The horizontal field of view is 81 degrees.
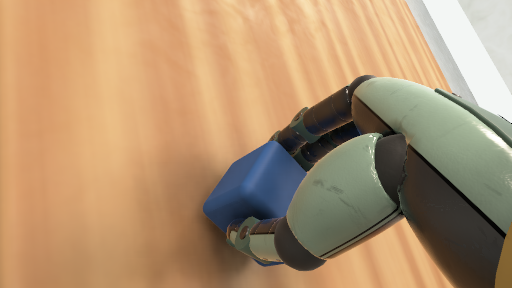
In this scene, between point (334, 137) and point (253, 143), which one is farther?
point (253, 143)

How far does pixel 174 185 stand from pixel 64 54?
8.7cm

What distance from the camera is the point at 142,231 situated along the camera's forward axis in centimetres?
14.3

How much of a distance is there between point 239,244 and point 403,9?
67.3 cm

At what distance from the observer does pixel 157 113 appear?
173mm

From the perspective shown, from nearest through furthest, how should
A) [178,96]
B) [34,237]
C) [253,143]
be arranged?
[34,237] < [178,96] < [253,143]

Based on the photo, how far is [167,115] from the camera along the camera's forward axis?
0.580 feet

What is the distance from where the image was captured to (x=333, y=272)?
8.20 inches

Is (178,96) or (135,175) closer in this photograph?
(135,175)

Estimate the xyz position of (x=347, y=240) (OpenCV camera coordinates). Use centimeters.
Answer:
(2.5, 2.6, 8.1)

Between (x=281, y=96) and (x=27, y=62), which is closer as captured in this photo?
(x=27, y=62)

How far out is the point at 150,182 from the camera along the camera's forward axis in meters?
0.155

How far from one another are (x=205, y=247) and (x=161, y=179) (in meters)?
0.043

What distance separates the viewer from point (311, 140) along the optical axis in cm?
14.9

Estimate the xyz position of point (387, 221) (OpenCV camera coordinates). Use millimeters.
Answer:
(33, 20, 76)

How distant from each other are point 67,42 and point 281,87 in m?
0.156

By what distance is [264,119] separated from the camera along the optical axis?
0.227 m

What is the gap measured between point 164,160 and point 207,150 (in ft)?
0.095

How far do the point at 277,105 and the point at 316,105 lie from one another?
10.8 cm

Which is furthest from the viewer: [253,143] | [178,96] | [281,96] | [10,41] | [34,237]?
[281,96]

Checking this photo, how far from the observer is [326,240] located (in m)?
0.083

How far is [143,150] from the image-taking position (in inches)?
6.27

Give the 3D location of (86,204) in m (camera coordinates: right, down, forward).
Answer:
(-0.075, 0.027, 0.133)
